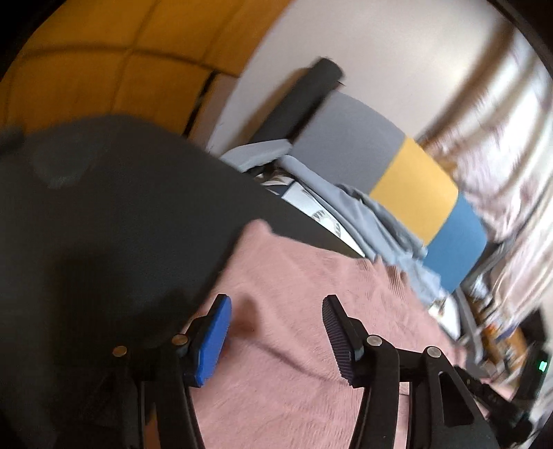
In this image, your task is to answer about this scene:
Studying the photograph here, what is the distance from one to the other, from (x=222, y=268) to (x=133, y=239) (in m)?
0.103

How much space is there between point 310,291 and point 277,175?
1.962ft

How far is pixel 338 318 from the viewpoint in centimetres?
9.4

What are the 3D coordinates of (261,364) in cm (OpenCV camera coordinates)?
(-1.2, 10.1, 15.1)

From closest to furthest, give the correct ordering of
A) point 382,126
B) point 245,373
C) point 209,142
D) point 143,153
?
point 245,373, point 143,153, point 382,126, point 209,142

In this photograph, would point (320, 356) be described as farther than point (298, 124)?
No

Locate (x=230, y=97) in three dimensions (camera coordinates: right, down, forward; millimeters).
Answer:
(-280, -882, 1073)

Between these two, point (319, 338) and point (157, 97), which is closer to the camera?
point (319, 338)

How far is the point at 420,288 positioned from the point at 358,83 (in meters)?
1.021

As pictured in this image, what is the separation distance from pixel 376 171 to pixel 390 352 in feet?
2.883

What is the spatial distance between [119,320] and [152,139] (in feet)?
1.207

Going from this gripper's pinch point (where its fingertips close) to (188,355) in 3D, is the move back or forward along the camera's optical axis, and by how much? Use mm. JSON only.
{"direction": "back", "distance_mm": 62}

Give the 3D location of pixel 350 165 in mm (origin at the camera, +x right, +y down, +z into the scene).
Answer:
(314, -311, 810)

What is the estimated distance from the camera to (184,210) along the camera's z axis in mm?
255

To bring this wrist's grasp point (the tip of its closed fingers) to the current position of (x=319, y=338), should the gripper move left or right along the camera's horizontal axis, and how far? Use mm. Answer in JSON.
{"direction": "right", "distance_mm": 43}

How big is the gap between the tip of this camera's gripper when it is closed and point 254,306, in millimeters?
62

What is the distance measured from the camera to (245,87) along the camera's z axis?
1.026 m

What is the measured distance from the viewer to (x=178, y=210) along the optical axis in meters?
0.251

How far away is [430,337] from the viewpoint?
0.286 meters

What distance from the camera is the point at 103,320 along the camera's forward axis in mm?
120

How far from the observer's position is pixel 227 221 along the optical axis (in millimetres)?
281

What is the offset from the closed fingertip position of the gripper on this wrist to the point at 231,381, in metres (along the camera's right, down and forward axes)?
(-0.033, 0.072, 0.002)

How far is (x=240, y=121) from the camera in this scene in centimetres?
114.2

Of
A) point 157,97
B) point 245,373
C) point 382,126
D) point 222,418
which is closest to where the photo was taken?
point 222,418

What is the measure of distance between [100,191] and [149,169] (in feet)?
0.314

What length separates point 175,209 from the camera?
0.815 ft

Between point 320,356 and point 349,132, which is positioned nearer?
point 320,356
